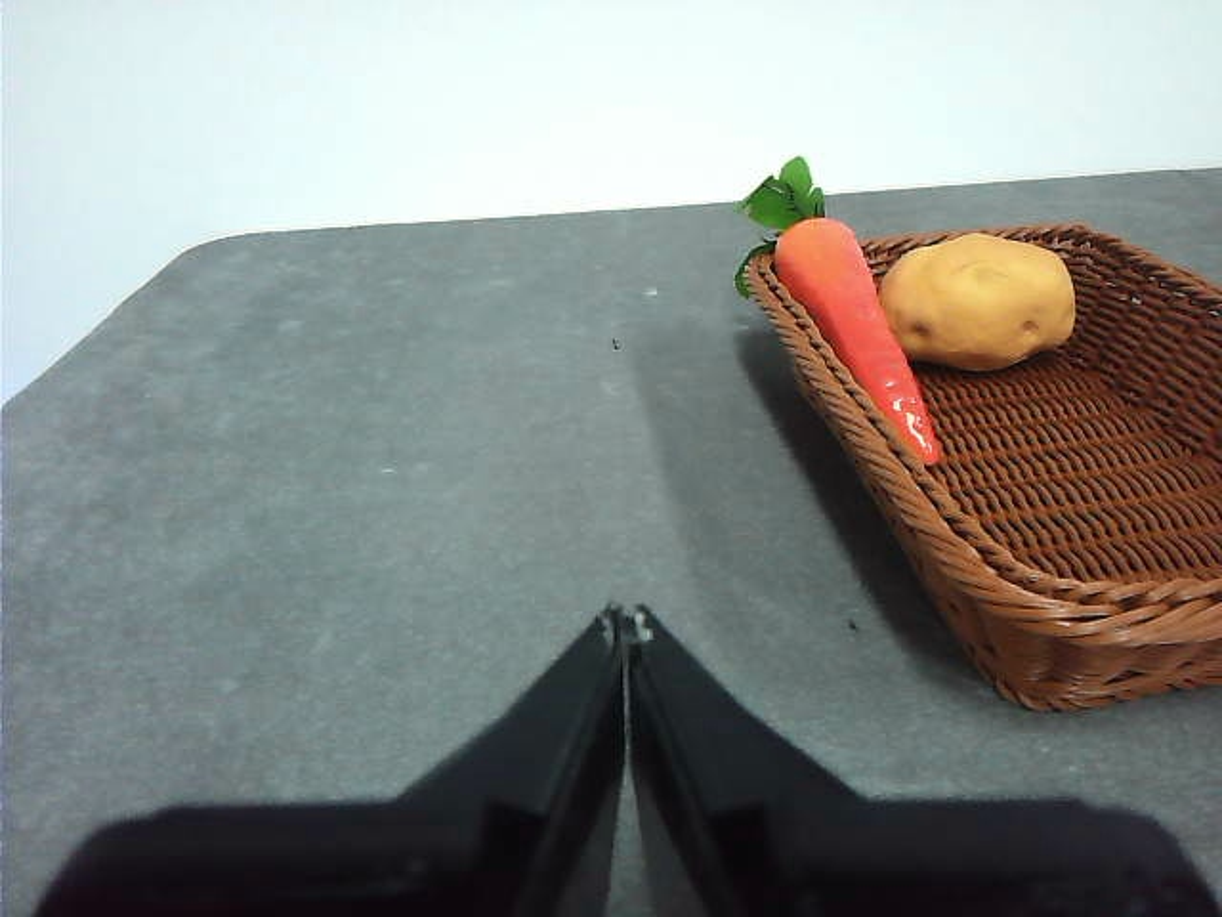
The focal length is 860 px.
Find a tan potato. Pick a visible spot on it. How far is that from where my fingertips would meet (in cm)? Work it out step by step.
Where the fingertips would meet: at (632, 668), depth ~ 12.3 cm
Tan potato: at (978, 300), depth ~ 39.5 cm
Forward = object depth - fingertip depth = 39.5 - 12.3 = 27.2 cm
Right of the fingertips ~ 15.9 cm
Down from the fingertips ~ -10.2 cm
Straight-line distance = sqrt(forward**2 + right**2 + down**2) = sqrt(27.2**2 + 15.9**2 + (-10.2)**2) = 33.1 cm
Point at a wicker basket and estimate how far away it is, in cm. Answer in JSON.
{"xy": [1058, 535], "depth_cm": 31.8}
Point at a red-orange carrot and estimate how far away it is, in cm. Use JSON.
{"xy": [825, 276], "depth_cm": 39.7}
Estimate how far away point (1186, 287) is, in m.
0.383
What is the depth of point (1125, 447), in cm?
36.5
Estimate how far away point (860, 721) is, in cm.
26.2
